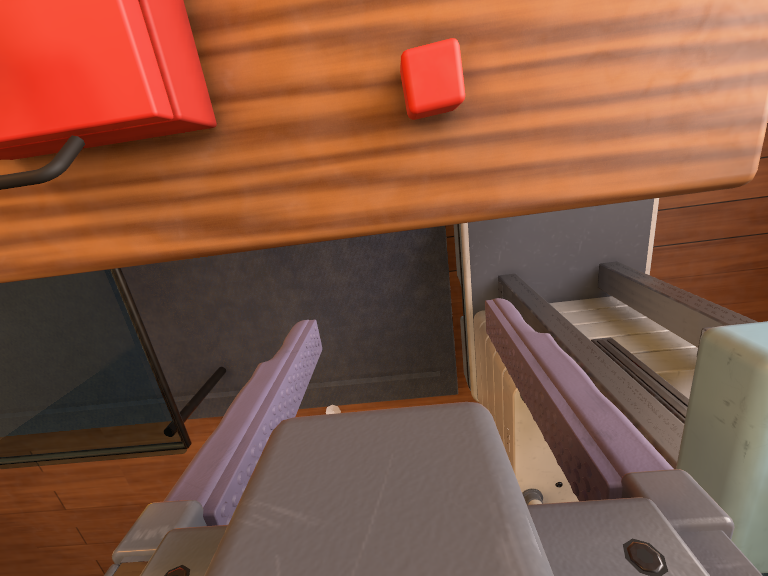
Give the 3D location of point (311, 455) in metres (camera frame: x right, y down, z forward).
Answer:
(-0.009, 0.021, 0.042)

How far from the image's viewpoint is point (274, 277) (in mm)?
1291

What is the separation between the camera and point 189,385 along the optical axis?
1.468 m

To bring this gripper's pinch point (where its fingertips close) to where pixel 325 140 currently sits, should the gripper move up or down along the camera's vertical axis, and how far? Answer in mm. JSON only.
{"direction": "up", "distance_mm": 201}

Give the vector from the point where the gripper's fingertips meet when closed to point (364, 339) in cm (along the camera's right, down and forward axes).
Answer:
(-8.6, 18.7, 119.9)

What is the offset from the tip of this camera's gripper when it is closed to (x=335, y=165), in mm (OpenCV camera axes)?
(-70, -173, 266)

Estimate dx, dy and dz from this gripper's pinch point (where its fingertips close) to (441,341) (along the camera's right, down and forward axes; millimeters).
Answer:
(220, 194, 1191)

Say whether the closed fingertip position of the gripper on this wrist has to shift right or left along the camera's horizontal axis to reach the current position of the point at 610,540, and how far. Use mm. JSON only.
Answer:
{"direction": "right", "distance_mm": 24}

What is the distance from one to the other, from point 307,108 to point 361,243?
82.6 centimetres

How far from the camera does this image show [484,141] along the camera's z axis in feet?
1.373

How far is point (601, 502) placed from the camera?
0.054 metres

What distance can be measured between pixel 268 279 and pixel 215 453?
127.0 cm

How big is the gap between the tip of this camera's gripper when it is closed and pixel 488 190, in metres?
0.330

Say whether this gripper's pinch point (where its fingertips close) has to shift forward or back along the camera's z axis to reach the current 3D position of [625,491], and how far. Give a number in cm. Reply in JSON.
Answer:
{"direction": "back", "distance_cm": 10.1}

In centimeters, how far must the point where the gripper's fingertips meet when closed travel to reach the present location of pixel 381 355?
124.8

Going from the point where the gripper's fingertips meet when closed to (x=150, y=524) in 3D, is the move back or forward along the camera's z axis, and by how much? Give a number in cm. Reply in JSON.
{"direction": "back", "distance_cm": 9.8}

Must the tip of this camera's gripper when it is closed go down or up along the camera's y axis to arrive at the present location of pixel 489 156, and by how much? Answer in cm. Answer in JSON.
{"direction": "up", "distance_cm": 18.1}

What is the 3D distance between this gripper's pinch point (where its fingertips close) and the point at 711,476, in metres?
0.236

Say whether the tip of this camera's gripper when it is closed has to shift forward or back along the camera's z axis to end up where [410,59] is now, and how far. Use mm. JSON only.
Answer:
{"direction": "forward", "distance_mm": 173}

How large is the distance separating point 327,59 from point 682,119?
1.384ft
